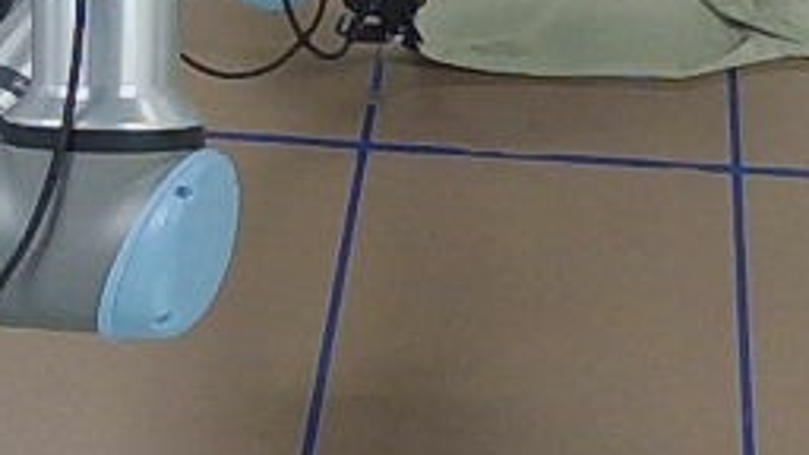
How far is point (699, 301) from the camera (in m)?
1.148
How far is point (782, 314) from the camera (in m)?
1.140
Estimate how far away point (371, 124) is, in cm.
127.6
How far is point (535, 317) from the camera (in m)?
1.136
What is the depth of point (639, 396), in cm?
108.7
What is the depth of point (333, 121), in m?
1.271
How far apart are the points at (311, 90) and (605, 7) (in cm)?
35.8
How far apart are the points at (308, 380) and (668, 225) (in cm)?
39.2
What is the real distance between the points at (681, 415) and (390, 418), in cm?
26.8
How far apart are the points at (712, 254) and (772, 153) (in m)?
0.149
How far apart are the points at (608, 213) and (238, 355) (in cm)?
39.5
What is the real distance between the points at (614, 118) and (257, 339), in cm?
44.7
